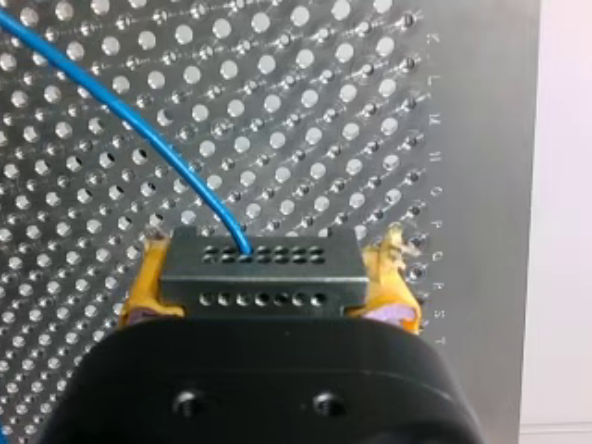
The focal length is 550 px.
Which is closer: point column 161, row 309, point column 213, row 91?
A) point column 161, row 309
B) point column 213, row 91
A
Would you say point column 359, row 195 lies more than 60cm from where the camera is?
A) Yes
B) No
B
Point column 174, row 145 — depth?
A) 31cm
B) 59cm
A
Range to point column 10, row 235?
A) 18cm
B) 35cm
B
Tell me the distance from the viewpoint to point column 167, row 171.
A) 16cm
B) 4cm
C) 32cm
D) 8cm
C
